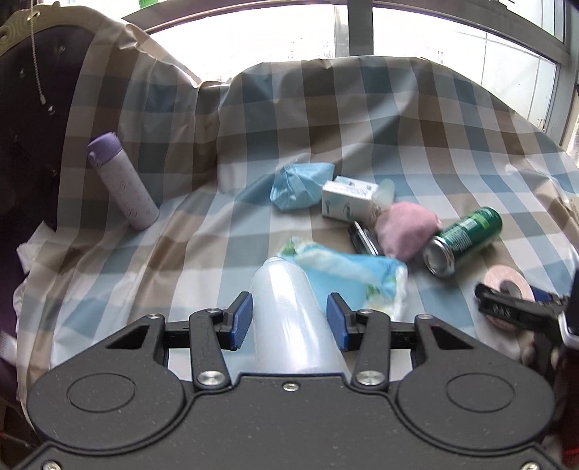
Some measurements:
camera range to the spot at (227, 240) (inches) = 15.4
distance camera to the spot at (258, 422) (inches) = 1.8
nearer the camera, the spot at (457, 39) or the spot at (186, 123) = spot at (186, 123)
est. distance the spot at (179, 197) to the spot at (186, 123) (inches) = 5.8
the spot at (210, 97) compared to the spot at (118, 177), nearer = spot at (118, 177)
